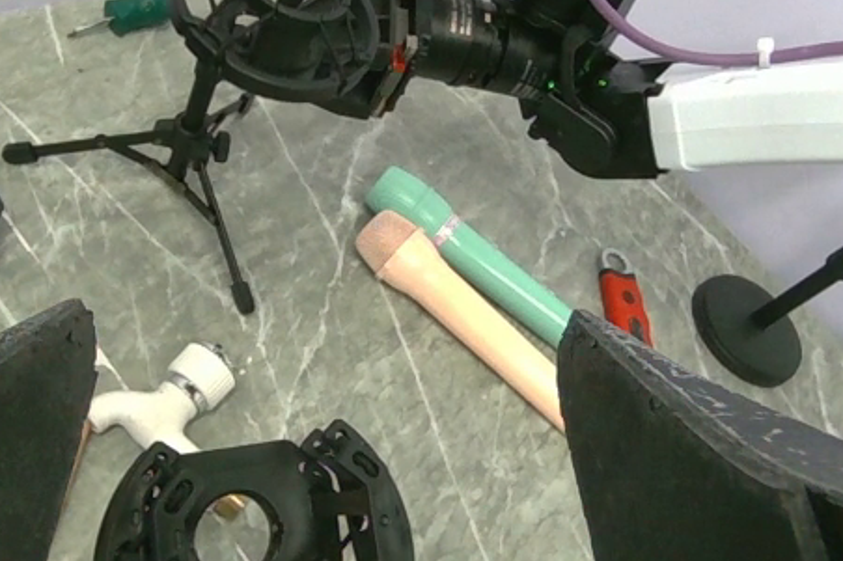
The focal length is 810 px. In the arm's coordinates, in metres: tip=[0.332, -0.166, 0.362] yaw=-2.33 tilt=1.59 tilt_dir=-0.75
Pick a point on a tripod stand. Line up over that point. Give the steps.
Tripod stand: pixel (187, 133)
Going straight down, the gripper lands at: (191, 537)
Error right in the image ~ -0.019 m
Error up in the image ~ 0.299 m
Image right, in the arm's axes = (cos(yaw), sin(yaw)) = (cos(-2.33), sin(-2.33)) = (-0.688, -0.725)
Image up, in the arm's axes = (-sin(yaw), cos(yaw)) = (0.725, -0.688)
Move = error right * image right + error up * image up = -0.019 * (-0.688, -0.725) + 0.299 * (0.725, -0.688) = (0.230, -0.192) m
New position = tip + move = (0.332, -0.166) + (0.230, -0.192) = (0.562, -0.358) m
Length of the move = sqrt(0.230**2 + (-0.192)**2) = 0.300 m
Lined up before the move (within 0.02 m)? 0.300 >= 0.02, so no
